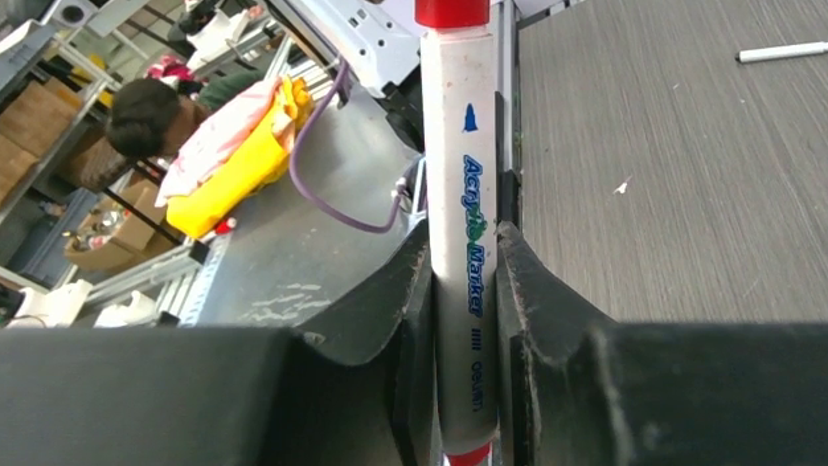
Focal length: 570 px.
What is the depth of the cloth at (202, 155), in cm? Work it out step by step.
Physical size: about 27.0 cm
Endpoints: (158, 207), (267, 79)
Apparent size = sqrt((267 - 158)^2 + (207 - 79)^2) = 168 px
Depth = focal length * physical size / apparent size = 570 * 27.0 / 168 = 91.6 cm
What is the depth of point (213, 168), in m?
0.860
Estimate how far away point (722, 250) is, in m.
0.417
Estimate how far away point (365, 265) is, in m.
0.624
